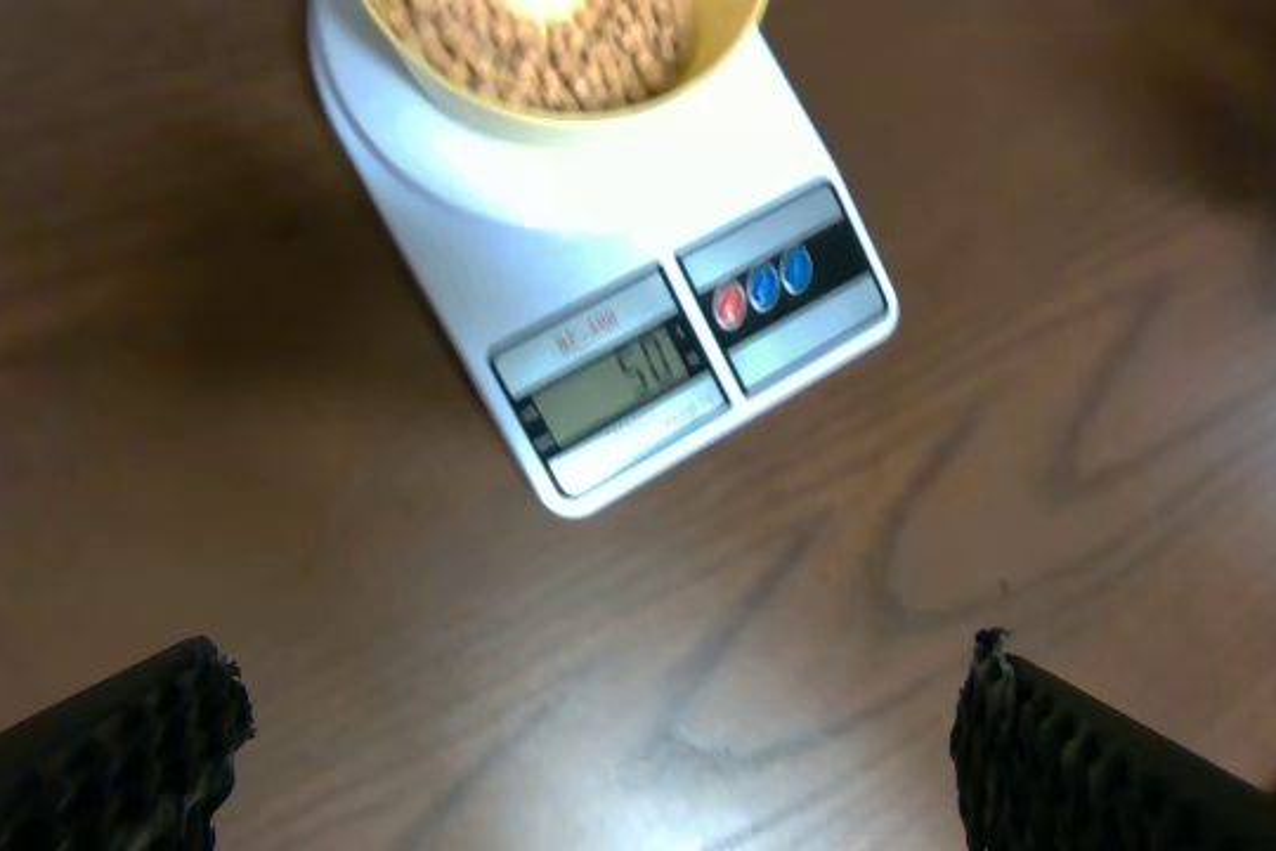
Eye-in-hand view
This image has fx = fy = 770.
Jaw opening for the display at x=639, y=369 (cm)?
2.0 cm
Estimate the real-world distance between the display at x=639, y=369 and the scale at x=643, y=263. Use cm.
3.6 cm
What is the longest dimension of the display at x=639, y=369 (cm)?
5.1 cm
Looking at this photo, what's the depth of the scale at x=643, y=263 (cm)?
25.7 cm
